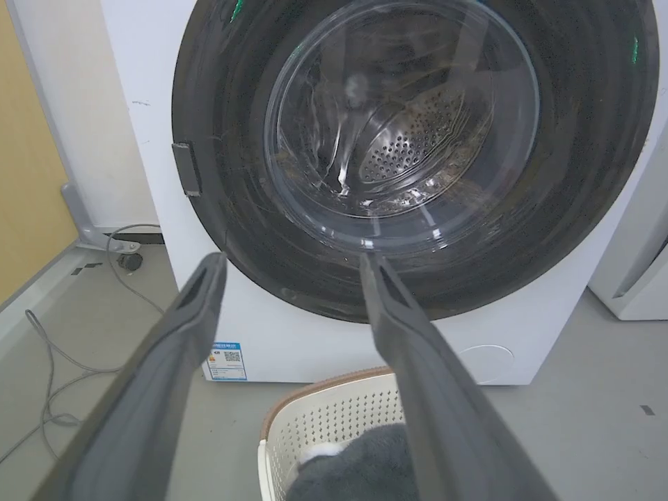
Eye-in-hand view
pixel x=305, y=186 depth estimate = 445 mm
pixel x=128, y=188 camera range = 953 mm
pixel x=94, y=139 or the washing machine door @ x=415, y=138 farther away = Pixel x=94, y=139
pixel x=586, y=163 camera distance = 373 mm
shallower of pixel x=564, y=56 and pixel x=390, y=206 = Pixel x=564, y=56
